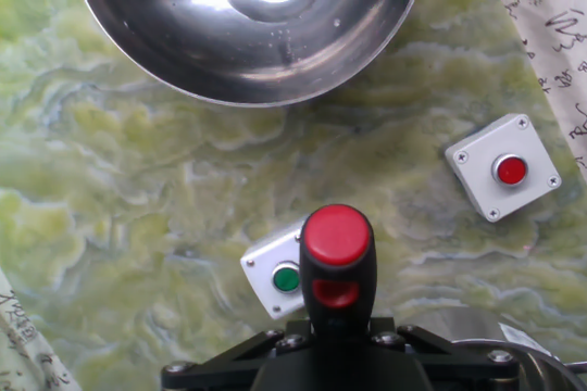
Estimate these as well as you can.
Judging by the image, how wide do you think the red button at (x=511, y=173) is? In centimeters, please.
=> approx. 2.5 centimeters
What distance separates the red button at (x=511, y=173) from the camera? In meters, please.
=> approx. 0.429 meters
